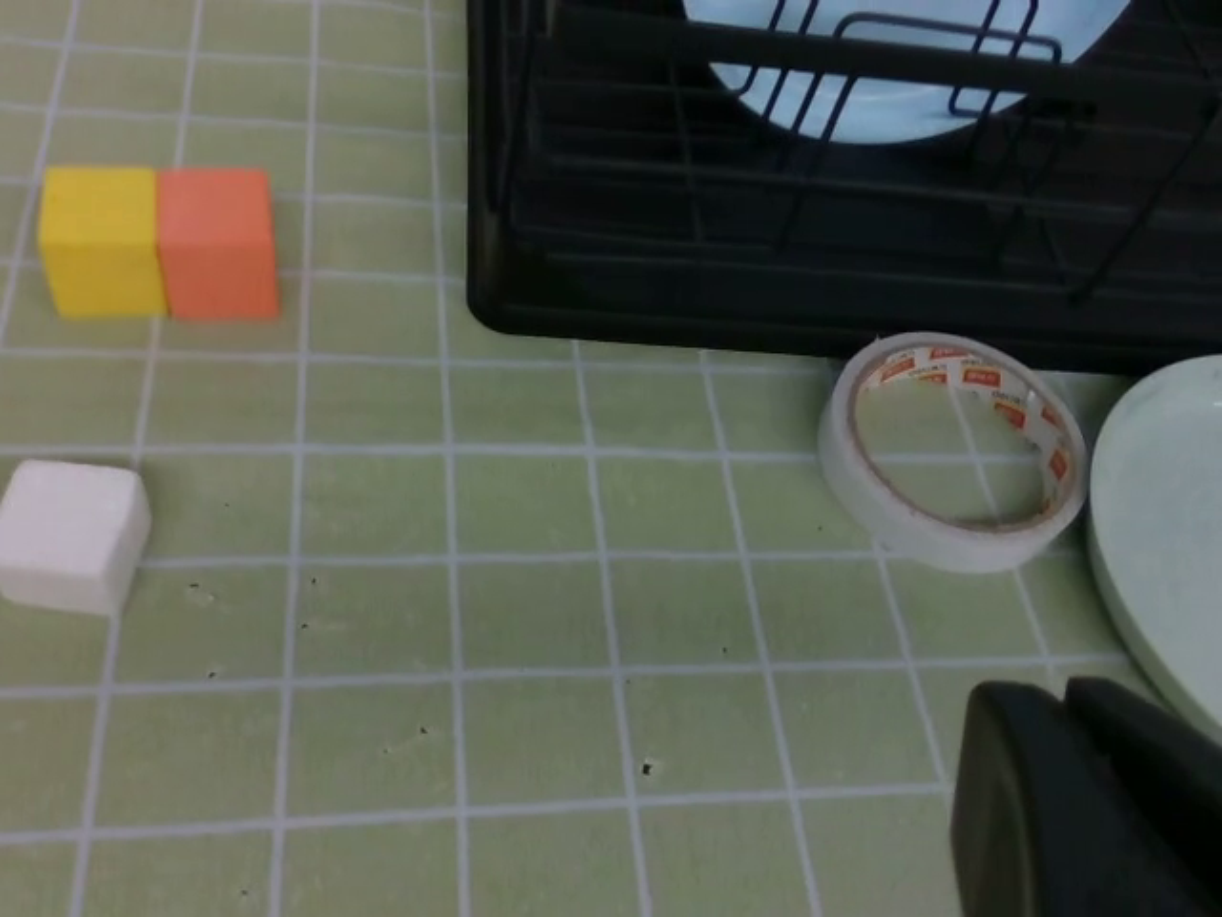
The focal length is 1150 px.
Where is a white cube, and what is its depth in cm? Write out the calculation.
Pixel: (69, 535)
Endpoints: (64, 609), (80, 465)
Span in the image = √((80 − 64)² + (609 − 465)²) = 145 px
Real span ≈ 4.3 cm
Depth = focal length × real span ÷ span in the image = 1150 × 4.3 ÷ 145 = 34.1 cm
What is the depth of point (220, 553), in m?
0.37
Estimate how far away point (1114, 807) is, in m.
0.09
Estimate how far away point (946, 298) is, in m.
0.46
